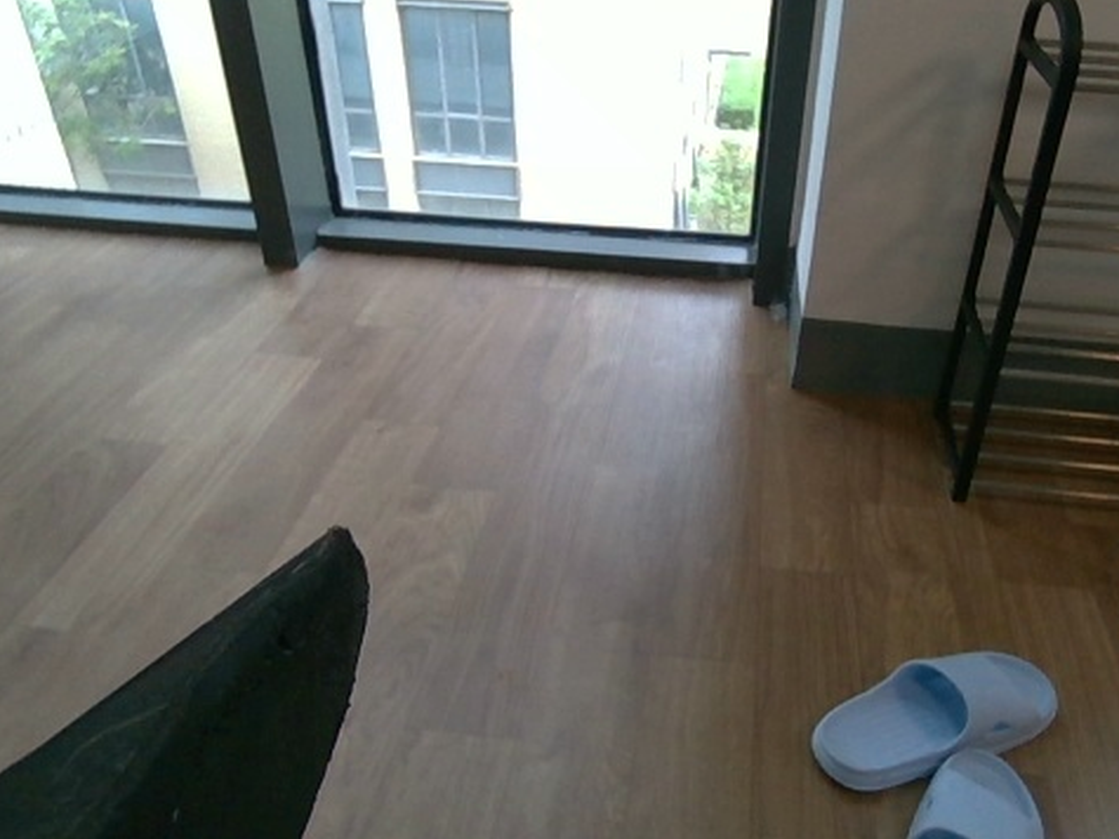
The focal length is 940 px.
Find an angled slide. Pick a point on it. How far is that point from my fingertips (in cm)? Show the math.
Where the fingertips would meet: at (736, 562), depth ≈ 10.2 cm
Angled slide: at (941, 705), depth ≈ 74.3 cm
Ahead = object depth - fingertip depth = 74.3 - 10.2 = 64.1 cm
Right of the fingertips ≈ 21.9 cm
Down from the fingertips ≈ 24.9 cm
Distance = √(ahead² + right² + down²) = √(64.1² + 21.9² + 24.9²) = 72.2 cm
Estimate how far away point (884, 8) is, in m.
0.932
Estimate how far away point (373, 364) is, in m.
1.224
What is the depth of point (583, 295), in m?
1.406
